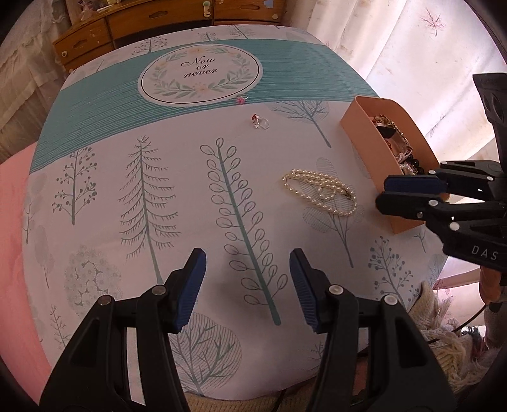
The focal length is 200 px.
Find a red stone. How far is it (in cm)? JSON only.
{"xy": [261, 122], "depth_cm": 21.7}
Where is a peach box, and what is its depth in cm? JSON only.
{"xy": [364, 142], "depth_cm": 20.2}
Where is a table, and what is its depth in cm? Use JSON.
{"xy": [158, 105], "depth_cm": 21.6}
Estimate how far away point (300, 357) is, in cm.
13.0
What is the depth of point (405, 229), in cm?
16.6
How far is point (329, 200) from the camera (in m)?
0.19
